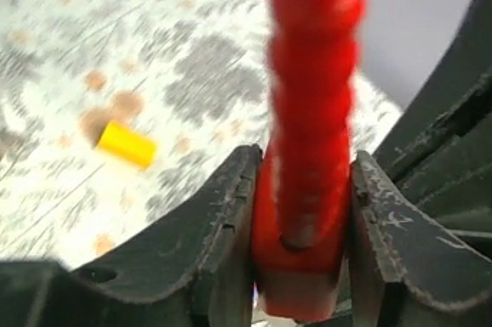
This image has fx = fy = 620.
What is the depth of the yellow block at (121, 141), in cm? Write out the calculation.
Actual size ≈ 4.9 cm
Edges: (104, 133), (153, 158)
Size in pixels = √((153 - 104)² + (158 - 133)²) = 55 px
Distance from the camera = focal length × actual size / size in pixels = 620 × 4.9 / 55 = 55.2 cm
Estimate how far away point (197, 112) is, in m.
0.652
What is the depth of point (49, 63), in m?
0.586
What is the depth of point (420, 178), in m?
0.158
